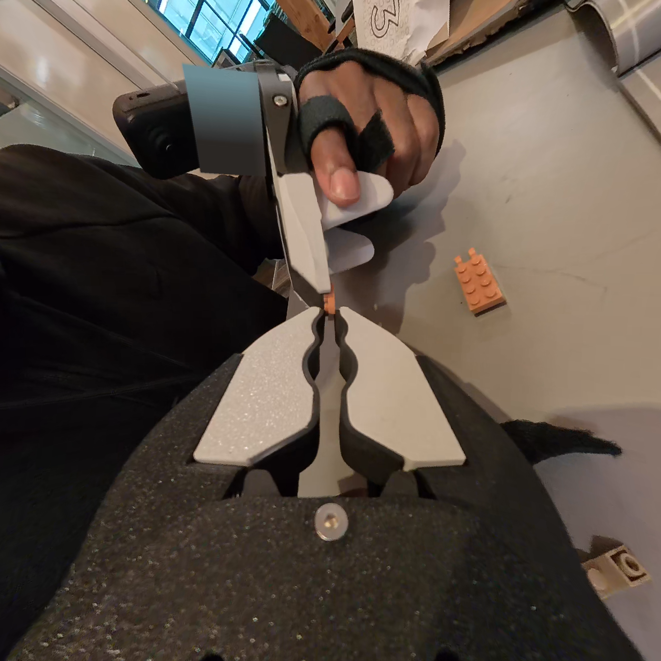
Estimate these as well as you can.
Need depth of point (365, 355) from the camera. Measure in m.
0.095 m.

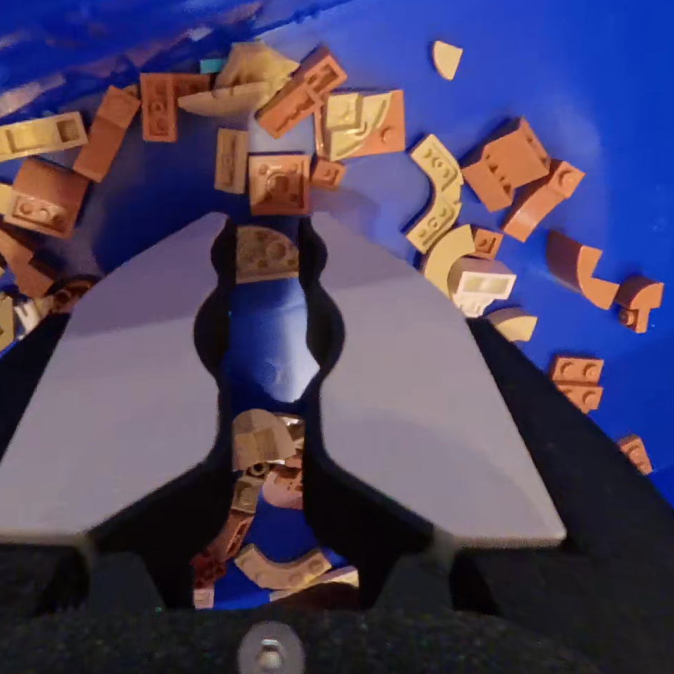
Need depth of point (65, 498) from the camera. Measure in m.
0.066 m.

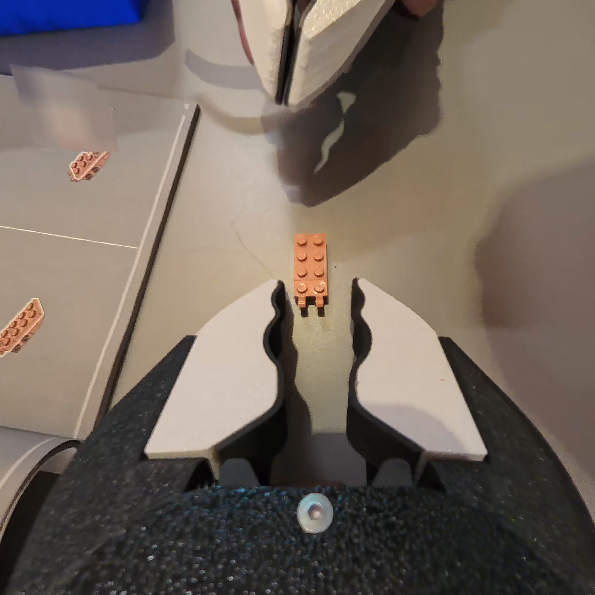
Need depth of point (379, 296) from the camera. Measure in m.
0.111 m.

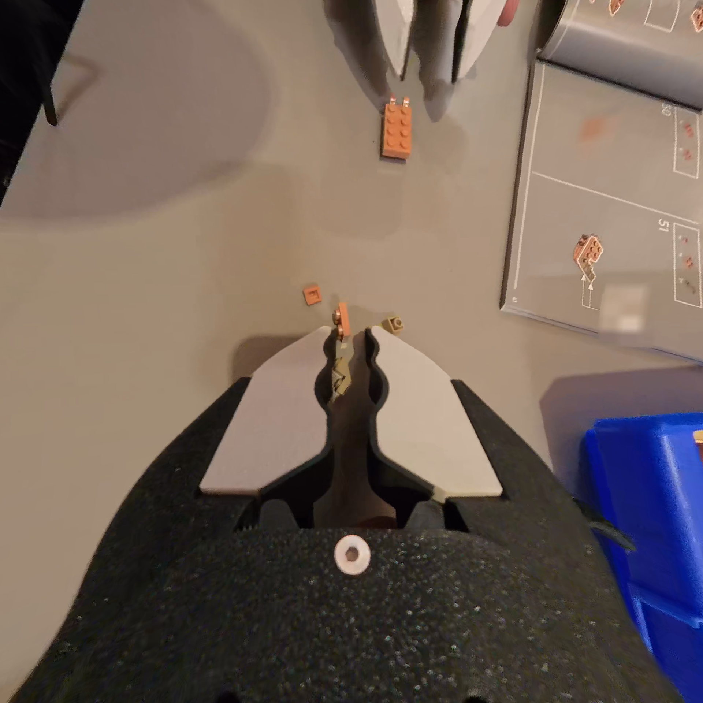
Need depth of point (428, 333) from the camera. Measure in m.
0.157 m.

